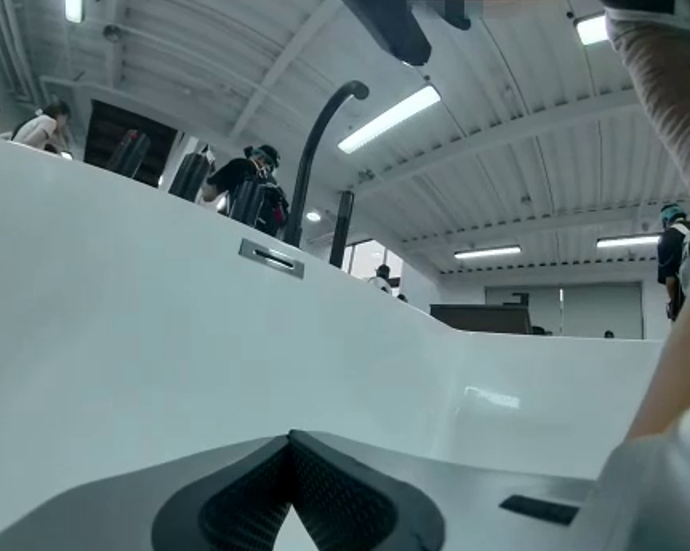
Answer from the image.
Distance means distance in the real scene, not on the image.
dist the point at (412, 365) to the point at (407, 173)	9.9 feet
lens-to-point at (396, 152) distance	9.9 feet
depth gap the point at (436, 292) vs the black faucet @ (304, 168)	18.5 feet
